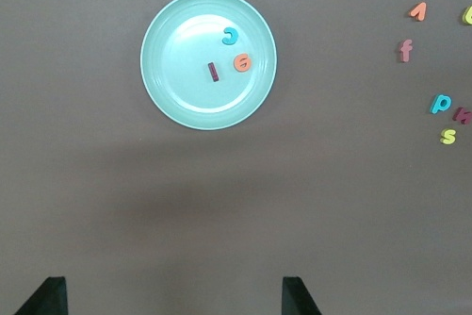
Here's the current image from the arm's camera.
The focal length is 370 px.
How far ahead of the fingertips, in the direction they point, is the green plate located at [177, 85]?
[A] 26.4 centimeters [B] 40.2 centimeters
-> B
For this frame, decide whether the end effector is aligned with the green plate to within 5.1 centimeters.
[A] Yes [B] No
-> B
